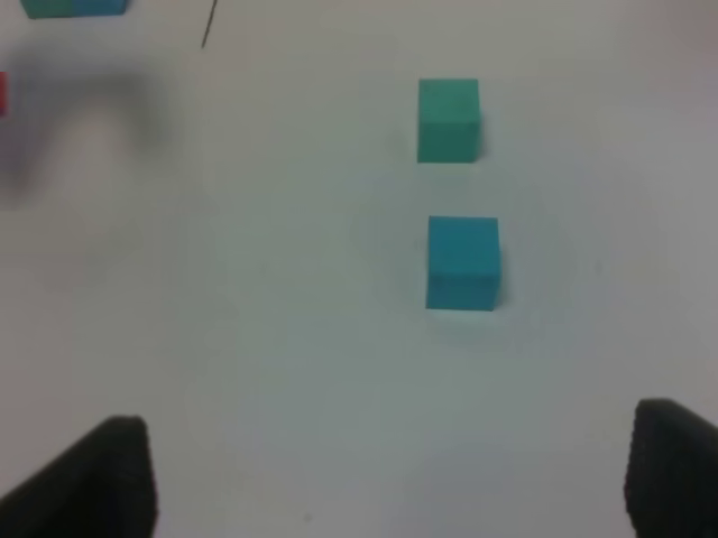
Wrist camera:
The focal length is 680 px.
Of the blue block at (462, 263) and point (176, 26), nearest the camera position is the blue block at (462, 263).
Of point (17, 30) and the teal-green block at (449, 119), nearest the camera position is the teal-green block at (449, 119).
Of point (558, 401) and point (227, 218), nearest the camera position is point (558, 401).
